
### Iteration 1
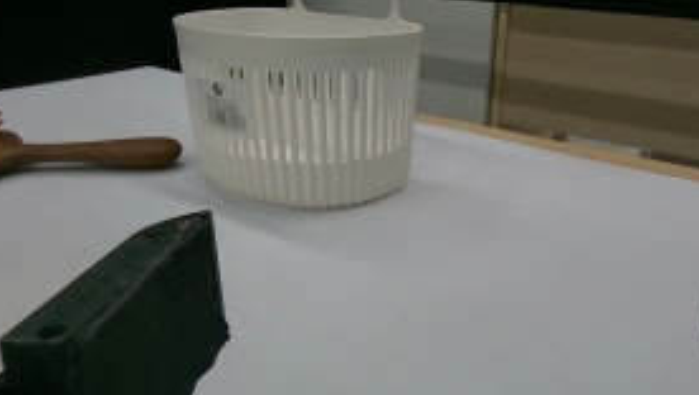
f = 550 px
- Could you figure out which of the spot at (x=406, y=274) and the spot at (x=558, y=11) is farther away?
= spot at (x=558, y=11)
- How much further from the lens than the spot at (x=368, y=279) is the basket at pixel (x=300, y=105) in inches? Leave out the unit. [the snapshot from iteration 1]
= 1.6
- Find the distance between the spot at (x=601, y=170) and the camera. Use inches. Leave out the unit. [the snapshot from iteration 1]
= 15.2

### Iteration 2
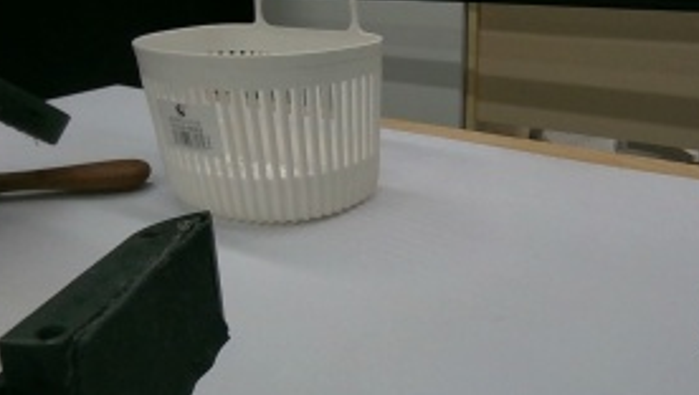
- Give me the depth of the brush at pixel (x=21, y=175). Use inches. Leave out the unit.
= 15.5
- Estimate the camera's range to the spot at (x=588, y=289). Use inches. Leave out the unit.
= 9.9

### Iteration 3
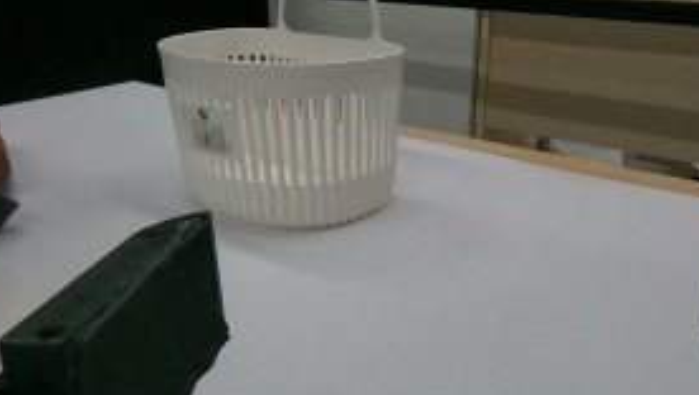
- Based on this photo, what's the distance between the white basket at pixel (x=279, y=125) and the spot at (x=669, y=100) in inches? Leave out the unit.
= 49.6
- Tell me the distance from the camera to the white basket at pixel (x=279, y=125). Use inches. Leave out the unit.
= 12.1
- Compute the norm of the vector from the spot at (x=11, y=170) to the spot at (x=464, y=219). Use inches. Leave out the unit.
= 13.5
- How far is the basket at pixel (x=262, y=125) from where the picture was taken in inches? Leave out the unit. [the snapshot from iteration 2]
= 12.1
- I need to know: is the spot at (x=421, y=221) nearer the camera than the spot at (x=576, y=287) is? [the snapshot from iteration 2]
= no

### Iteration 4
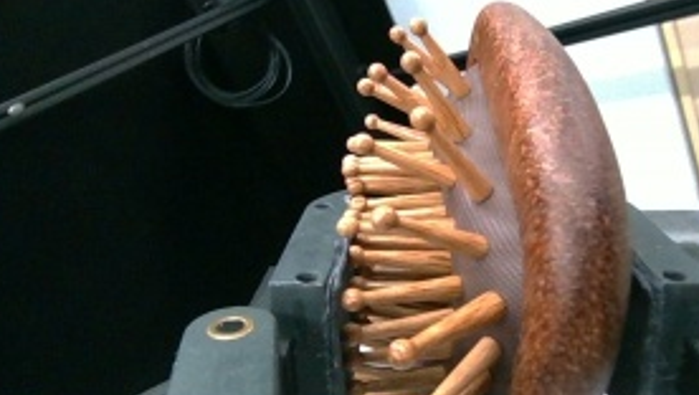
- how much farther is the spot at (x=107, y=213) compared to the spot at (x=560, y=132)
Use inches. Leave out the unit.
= 47.1
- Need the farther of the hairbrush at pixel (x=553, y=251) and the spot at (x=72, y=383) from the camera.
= spot at (x=72, y=383)
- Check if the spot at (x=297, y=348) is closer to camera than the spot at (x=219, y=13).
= yes
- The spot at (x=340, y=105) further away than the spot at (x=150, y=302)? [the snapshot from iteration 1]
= yes

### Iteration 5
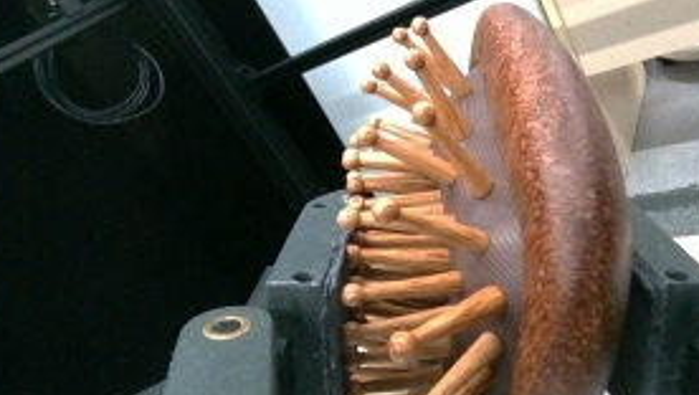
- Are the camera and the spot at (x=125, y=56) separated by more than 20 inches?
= yes
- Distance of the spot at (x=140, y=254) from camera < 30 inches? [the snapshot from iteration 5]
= no
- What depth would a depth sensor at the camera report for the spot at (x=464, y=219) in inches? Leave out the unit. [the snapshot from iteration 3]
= 13.7

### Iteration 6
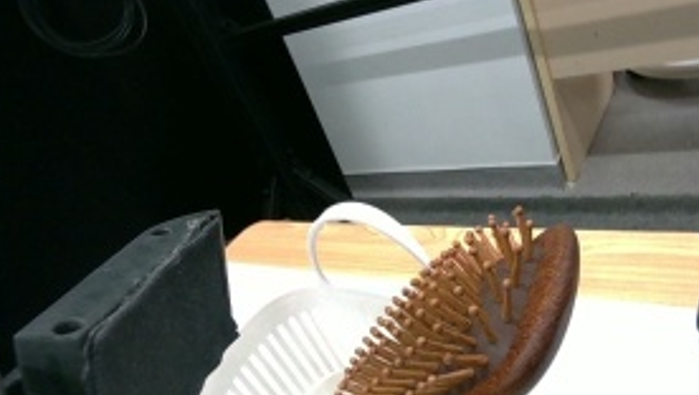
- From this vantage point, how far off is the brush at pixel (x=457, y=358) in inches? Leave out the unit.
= 6.5
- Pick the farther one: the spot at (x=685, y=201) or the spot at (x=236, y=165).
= spot at (x=236, y=165)
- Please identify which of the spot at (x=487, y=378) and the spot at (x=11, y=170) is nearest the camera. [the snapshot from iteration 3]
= spot at (x=487, y=378)
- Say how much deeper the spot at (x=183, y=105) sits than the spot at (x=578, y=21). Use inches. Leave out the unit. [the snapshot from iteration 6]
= 11.1
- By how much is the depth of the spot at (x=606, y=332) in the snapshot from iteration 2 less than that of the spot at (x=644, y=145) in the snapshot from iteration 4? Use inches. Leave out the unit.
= 43.7
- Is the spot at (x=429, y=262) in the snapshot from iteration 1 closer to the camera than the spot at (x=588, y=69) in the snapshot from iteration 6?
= yes
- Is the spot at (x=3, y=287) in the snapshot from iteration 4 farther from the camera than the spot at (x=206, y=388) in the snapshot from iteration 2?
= yes
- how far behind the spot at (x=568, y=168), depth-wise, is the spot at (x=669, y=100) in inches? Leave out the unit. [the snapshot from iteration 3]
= 30.0
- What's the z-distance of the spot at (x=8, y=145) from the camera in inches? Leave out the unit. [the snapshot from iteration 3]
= 19.7
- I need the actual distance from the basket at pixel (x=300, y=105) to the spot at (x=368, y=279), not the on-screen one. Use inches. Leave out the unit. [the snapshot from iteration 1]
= 4.1
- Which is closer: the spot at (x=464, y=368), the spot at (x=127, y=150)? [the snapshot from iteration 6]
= spot at (x=464, y=368)
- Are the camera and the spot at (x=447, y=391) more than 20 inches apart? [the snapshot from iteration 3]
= no
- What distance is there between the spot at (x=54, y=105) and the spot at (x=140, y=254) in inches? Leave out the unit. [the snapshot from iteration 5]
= 15.0
